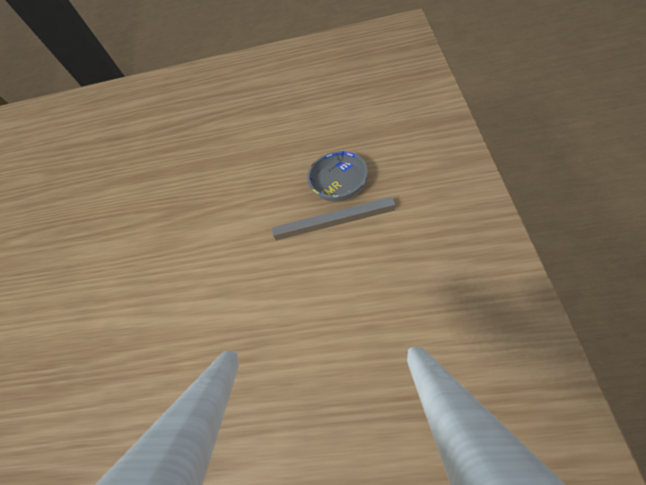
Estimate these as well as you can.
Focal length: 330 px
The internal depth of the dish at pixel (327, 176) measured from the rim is 1.1cm.
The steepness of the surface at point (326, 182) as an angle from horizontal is 0°.
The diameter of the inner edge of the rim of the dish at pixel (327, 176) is 5.3cm.
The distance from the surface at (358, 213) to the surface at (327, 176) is 5.9cm.
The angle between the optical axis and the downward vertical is 32°.
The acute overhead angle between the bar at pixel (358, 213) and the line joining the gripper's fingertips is 9°.
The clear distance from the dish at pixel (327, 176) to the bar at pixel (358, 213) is 1.0cm.
